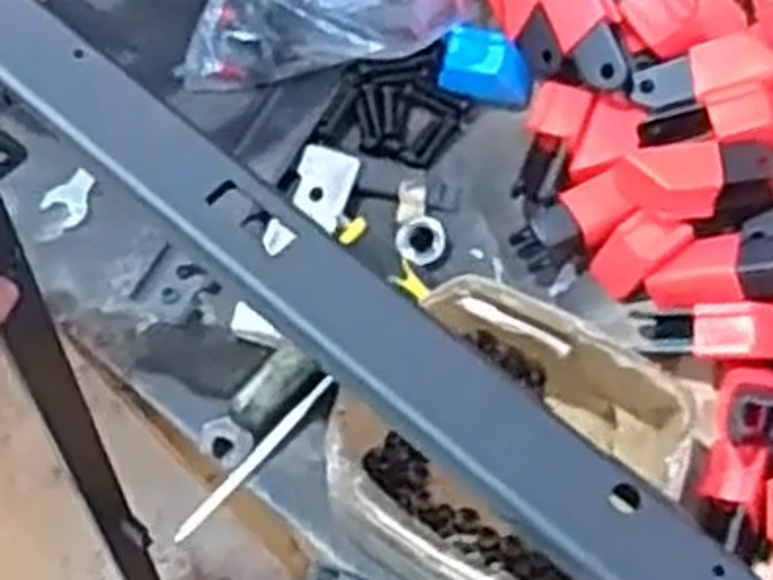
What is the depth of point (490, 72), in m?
0.696
